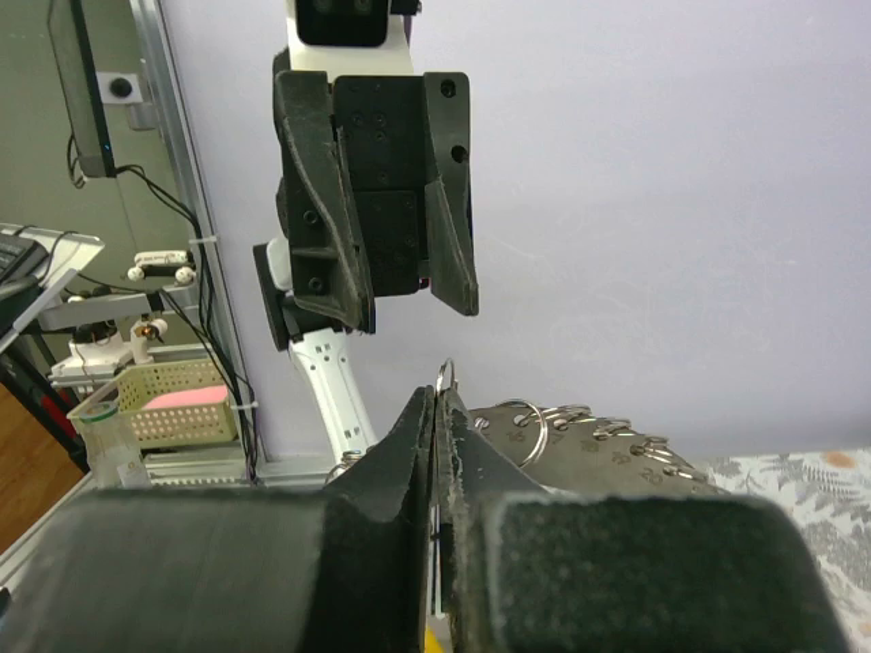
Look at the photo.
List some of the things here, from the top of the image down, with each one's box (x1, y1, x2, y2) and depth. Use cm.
- black monitor: [48, 0, 116, 177], 54.9 cm
- black keyboard: [0, 233, 48, 283], 62.3 cm
- yellow plastic basket: [68, 361, 237, 449], 109.7 cm
- pink cloth: [143, 385, 227, 409], 97.8 cm
- clear plastic container: [78, 400, 151, 488], 73.2 cm
- patterned tablecloth: [695, 448, 871, 653], 68.6 cm

